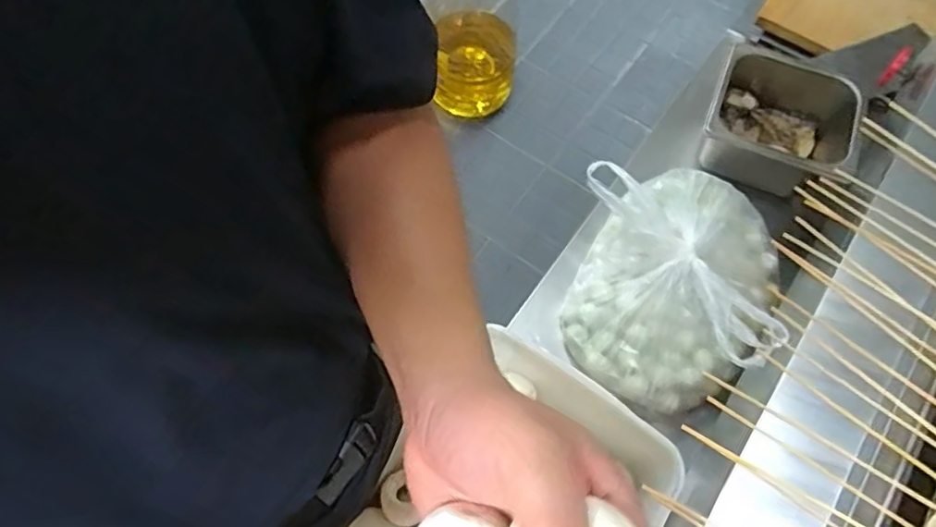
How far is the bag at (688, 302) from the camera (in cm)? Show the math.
Edges: (672, 168), (672, 414)
Physical size ≈ 26.8 cm
Apparent size = 414 - 168 = 246 px
Focal length ≈ 580 px
Distance = focal length * physical size / apparent size = 580 * 26.8 / 246 = 63.2 cm
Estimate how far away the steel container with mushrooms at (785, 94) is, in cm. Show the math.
Edges: (711, 101), (856, 152)
Physical size ≈ 19.4 cm
Apparent size = sqrt((856 - 711)^2 + (152 - 101)^2) = 154 px
Distance = focal length * physical size / apparent size = 580 * 19.4 / 154 = 73.1 cm
